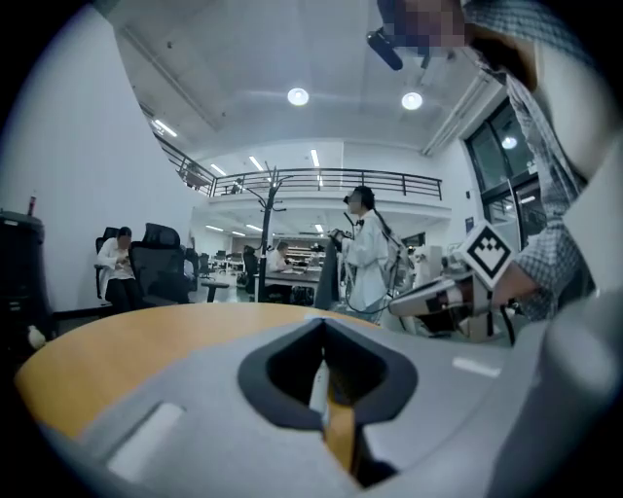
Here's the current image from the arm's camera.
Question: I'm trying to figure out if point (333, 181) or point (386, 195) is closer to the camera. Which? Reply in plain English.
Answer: Between point (333, 181) and point (386, 195), the lens is nearest to point (386, 195).

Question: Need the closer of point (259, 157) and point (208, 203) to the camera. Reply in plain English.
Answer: Depth-wise, of point (259, 157) and point (208, 203), the nearer is point (208, 203).

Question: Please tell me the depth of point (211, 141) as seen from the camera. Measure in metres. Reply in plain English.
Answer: Along the camera's viewing axis, point (211, 141) is 3.76 metres out.

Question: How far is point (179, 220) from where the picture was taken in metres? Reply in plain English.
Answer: Point (179, 220) is at a depth of 1.97 metres.

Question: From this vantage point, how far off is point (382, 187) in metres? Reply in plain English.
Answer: Point (382, 187) sits 3.58 metres from the camera.

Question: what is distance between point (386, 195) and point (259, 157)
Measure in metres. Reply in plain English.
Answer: A straight line from point (386, 195) to point (259, 157) would be 4.71 metres long.

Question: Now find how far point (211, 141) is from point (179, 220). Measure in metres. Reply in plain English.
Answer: As the crow flies, point (179, 220) to point (211, 141) is 3.85 metres.

